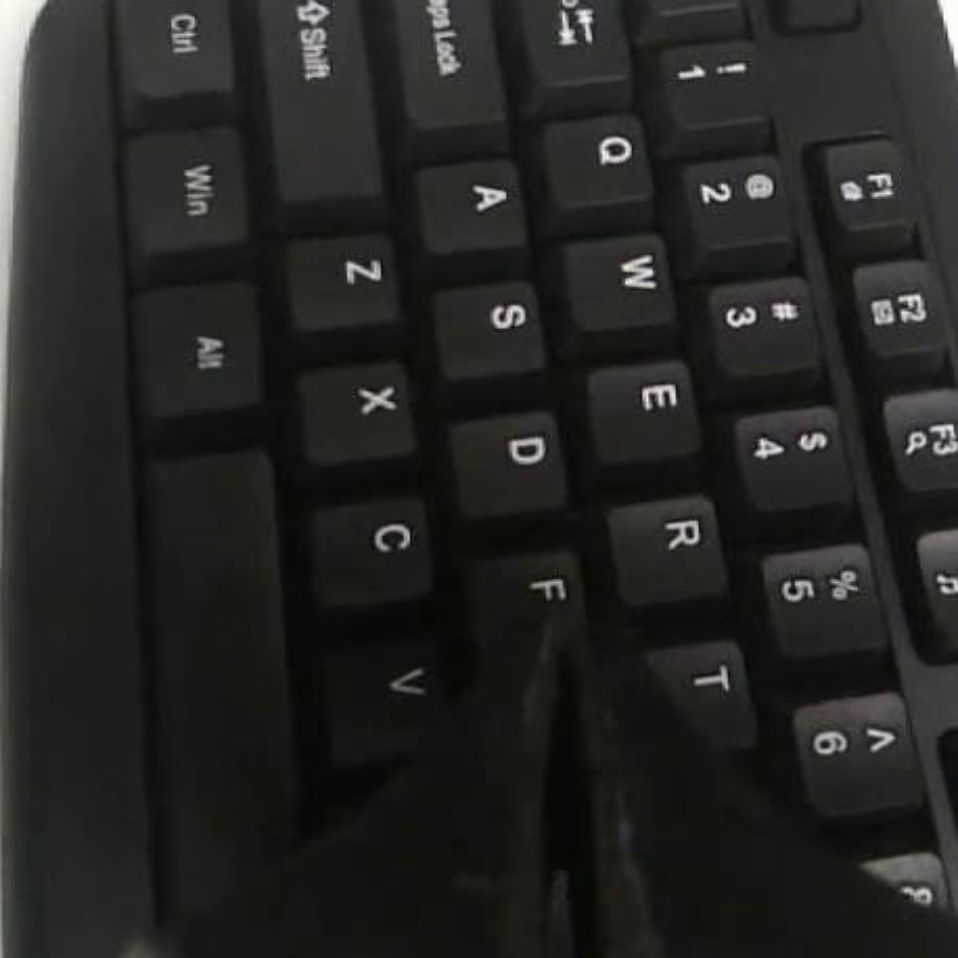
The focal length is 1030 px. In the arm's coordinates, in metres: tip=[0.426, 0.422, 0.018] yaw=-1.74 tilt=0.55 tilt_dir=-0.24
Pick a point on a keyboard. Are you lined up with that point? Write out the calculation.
Keyboard: pixel (442, 323)
Spot straight below the gripper: (558, 745)
Offset right in the image ≈ -0.016 m
Offset up in the image ≈ 0.055 m
Image right, in the arm's axes = (cos(yaw), sin(yaw)) = (cos(-1.74), sin(-1.74)) = (-0.168, -0.986)
Image up, in the arm's axes = (-sin(yaw), cos(yaw)) = (0.986, -0.168)
Move = offset right × image right + offset up × image up = -0.016 × (-0.168, -0.986) + 0.055 × (0.986, -0.168) = (0.057, 0.007) m
Target = tip + move = (0.426, 0.422) + (0.057, 0.007) = (0.483, 0.429) m
Length of the move = √(0.057² + 0.007²) = 0.057 m
Lined up (within 0.02 m)? 0.057 ≥ 0.02, so no
